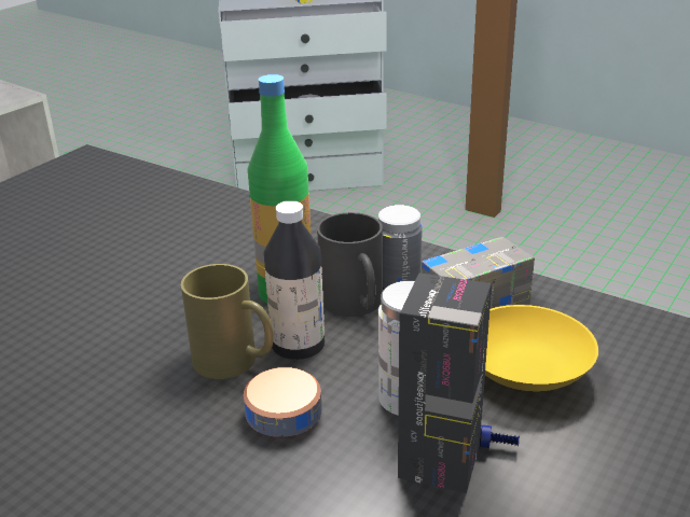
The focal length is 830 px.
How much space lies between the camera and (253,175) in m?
1.027

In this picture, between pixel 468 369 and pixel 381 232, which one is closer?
pixel 468 369

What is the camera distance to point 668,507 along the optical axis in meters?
0.799

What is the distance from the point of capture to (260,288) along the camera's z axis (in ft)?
3.669

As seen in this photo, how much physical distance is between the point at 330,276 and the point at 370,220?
0.093 meters

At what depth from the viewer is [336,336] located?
3.442 feet

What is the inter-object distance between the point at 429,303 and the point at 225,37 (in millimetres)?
1918

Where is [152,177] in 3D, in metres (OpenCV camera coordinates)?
(-0.344, -0.146, 1.481)

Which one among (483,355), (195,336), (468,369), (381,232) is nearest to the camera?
(468,369)

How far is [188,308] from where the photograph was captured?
0.945 meters

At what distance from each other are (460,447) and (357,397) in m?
0.183

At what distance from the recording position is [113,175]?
149.3cm

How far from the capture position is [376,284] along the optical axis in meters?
1.082

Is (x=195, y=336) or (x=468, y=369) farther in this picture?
(x=195, y=336)

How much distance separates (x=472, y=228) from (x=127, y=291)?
1648 millimetres

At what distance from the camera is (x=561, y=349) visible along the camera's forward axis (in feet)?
3.282

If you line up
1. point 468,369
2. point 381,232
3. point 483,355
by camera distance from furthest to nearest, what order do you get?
point 381,232, point 483,355, point 468,369

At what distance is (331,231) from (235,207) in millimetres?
314

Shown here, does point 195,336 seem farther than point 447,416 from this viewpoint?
Yes

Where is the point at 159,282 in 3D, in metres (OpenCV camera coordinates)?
(-0.263, 0.034, 1.171)

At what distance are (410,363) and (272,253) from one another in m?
0.258

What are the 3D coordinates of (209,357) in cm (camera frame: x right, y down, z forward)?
(-15.7, 11.5, 96.5)

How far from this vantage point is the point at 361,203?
2.813m
